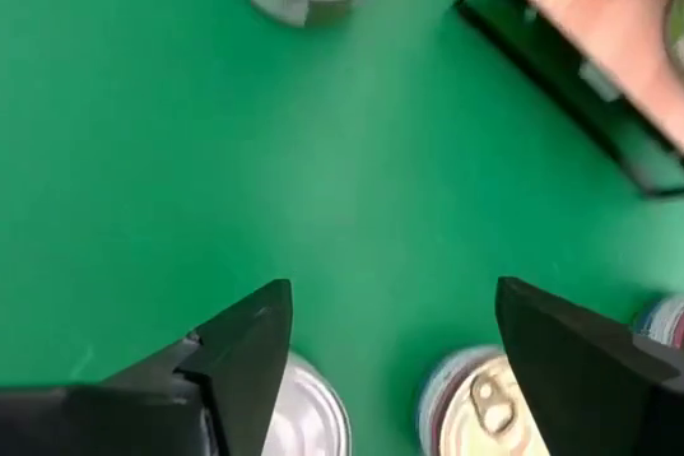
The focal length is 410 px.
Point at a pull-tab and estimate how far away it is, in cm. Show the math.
Position in the image: (492, 403)
Edge pixels: (476, 415), (506, 393)
Size in the image = √((506 − 476)² + (415 − 393)²) = 37 px
Actual size ≈ 1.9 cm
Depth = focal length × actual size ÷ size in the image = 410 × 1.9 ÷ 37 = 21.1 cm
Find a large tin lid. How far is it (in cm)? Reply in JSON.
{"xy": [308, 431], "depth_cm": 18.8}
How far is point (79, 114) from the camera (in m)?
0.205
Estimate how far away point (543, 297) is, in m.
0.089
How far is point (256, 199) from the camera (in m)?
0.223
